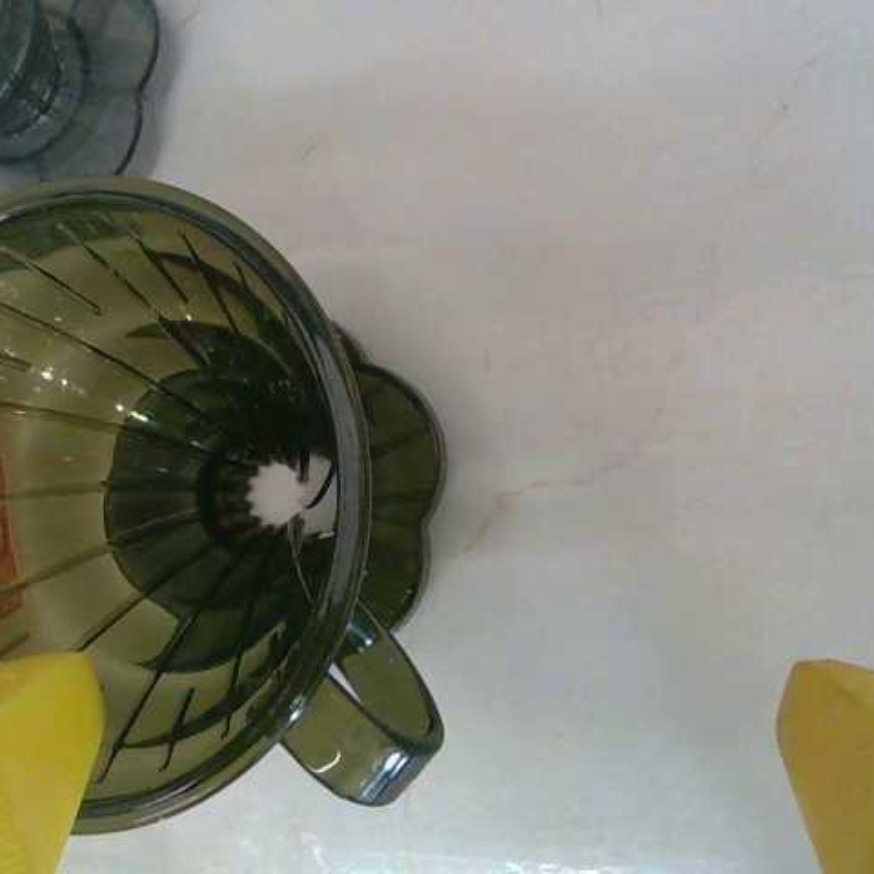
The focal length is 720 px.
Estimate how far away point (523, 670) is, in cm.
17.7
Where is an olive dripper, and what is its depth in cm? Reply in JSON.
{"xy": [108, 494], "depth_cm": 16.4}
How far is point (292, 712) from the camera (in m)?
0.10
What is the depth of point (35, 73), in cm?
19.4
